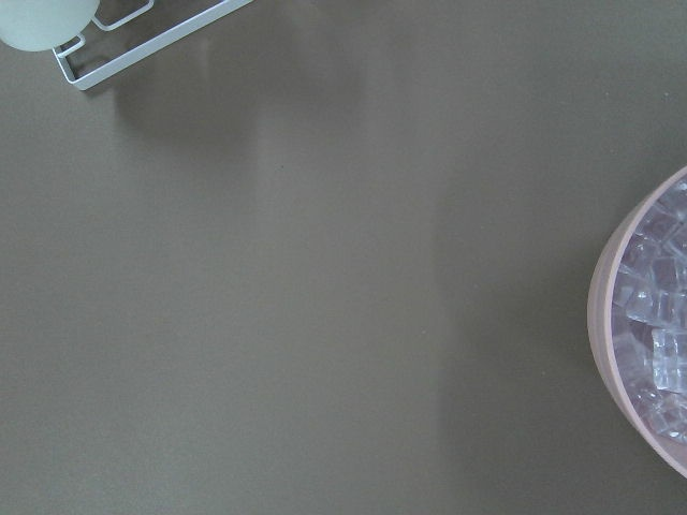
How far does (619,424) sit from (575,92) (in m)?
0.242

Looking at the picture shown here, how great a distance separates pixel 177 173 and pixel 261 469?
23.1 centimetres

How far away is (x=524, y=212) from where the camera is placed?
366 mm

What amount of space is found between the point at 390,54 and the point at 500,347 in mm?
233

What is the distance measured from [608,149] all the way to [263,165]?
0.254m

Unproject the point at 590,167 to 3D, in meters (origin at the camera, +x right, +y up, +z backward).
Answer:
(0.180, 0.068, -0.364)

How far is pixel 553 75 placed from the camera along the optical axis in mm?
369

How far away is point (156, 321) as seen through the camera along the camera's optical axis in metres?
0.377

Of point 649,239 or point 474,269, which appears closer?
point 649,239

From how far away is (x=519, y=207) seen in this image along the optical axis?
0.366m

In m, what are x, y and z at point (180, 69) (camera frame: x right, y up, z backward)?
(-0.126, 0.147, -0.384)

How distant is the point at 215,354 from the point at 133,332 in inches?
2.56

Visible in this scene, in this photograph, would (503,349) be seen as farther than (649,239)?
Yes

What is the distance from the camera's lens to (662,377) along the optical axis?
30.1 cm

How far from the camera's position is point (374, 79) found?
1.234 feet

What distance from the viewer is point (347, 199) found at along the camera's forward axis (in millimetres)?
374

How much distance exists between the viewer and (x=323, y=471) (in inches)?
14.39

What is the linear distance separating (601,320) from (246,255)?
24.1 centimetres

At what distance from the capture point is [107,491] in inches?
14.70

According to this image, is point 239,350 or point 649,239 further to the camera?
point 239,350

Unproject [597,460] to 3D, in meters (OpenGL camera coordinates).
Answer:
(0.181, -0.143, -0.355)
